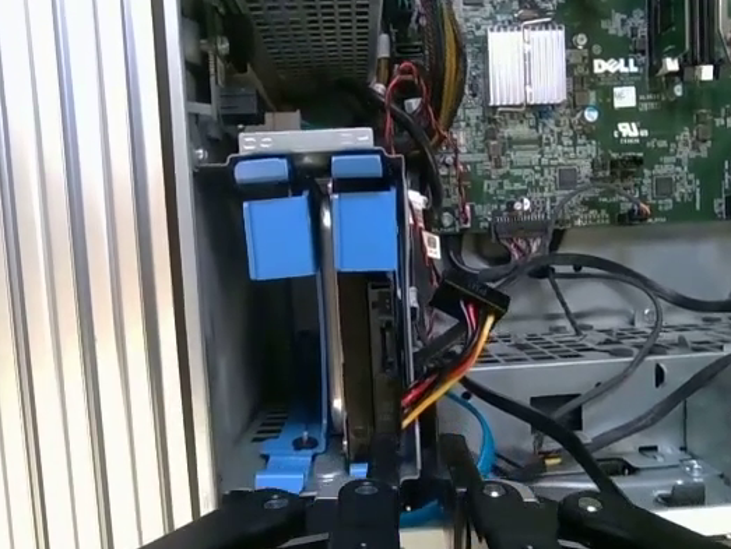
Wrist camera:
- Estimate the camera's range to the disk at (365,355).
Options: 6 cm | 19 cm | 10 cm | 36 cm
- 19 cm
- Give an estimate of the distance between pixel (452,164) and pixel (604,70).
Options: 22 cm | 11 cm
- 11 cm
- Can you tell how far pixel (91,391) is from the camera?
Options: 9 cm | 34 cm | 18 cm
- 34 cm
